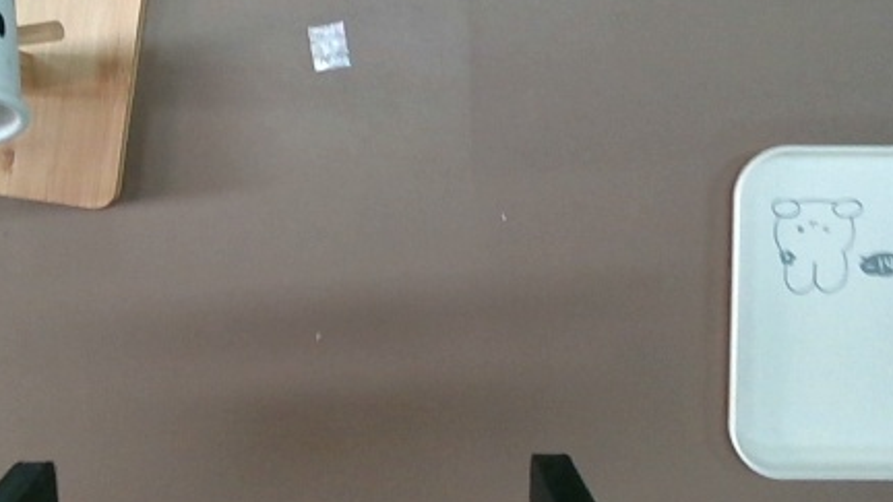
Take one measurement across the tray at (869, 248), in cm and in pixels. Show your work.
Physical span ≈ 22.2 cm
Opposite edges: (867, 147), (867, 478)
Span in pixels = 478 - 147 = 331 px
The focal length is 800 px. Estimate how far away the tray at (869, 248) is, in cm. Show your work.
Distance from the camera = focal length × physical span / span in pixels = 800 × 22.2 / 331 = 53.7 cm
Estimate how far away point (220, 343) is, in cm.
54.1
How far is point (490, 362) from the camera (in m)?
0.538
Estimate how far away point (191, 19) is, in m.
0.536
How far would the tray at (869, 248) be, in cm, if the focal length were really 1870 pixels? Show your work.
Distance from the camera = focal length × physical span / span in pixels = 1870 × 22.2 / 331 = 125.4 cm
